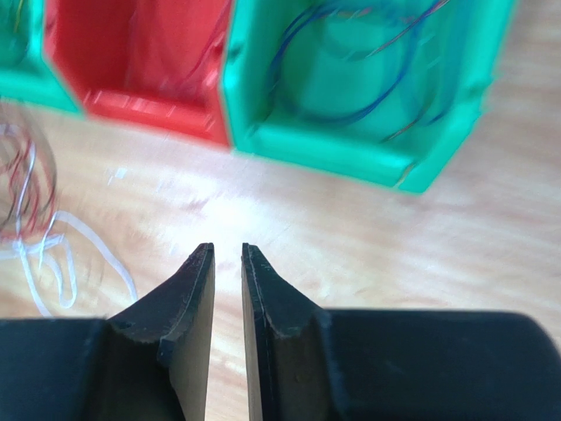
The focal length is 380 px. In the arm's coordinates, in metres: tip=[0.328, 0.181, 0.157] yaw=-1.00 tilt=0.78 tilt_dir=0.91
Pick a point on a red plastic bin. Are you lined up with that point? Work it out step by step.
Red plastic bin: at (135, 50)
Spot straight below the gripper: (289, 203)
Offset right in the image ≈ -0.121 m
Offset up in the image ≈ 0.118 m
Image right, in the arm's axes = (cos(yaw), sin(yaw)) = (cos(-1.00), sin(-1.00)) = (0.540, -0.841)
Image up, in the arm's axes = (-sin(yaw), cos(yaw)) = (0.841, 0.540)
Move = offset right * image right + offset up * image up = -0.121 * (0.540, -0.841) + 0.118 * (0.841, 0.540) = (0.034, 0.165) m
New position = tip + move = (0.328, 0.181) + (0.034, 0.165) = (0.362, 0.346) m
Length of the move = sqrt(0.034^2 + 0.165^2) = 0.168 m
Lined up (within 0.02 m)? 0.168 >= 0.02, so no
